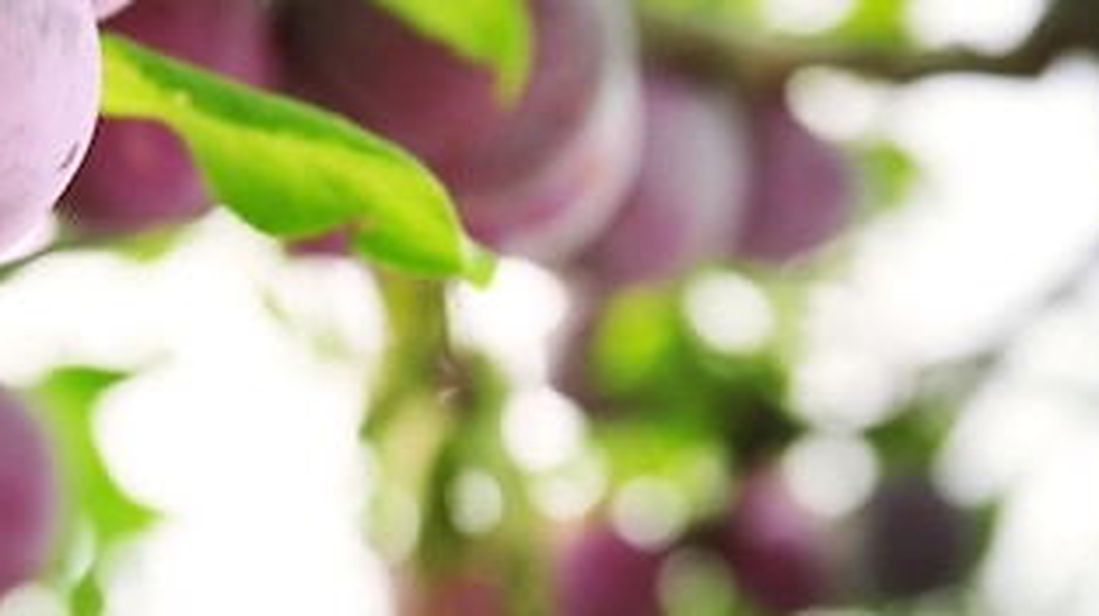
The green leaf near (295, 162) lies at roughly 0.40 metres from the camera.
